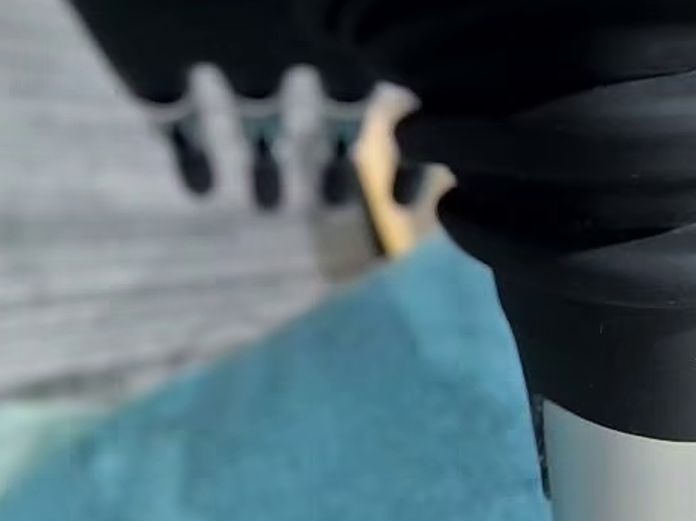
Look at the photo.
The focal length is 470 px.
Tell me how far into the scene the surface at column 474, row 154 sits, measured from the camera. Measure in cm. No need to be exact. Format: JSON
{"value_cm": 7}
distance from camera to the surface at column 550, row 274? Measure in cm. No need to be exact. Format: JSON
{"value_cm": 7}
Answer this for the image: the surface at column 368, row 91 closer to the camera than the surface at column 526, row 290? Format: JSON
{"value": false}
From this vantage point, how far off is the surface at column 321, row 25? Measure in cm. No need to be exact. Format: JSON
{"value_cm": 8}
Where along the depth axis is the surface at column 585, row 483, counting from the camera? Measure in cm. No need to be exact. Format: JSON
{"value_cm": 10}
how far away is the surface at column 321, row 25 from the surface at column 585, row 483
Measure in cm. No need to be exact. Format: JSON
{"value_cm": 10}
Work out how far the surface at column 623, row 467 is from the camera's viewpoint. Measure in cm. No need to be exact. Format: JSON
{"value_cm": 9}
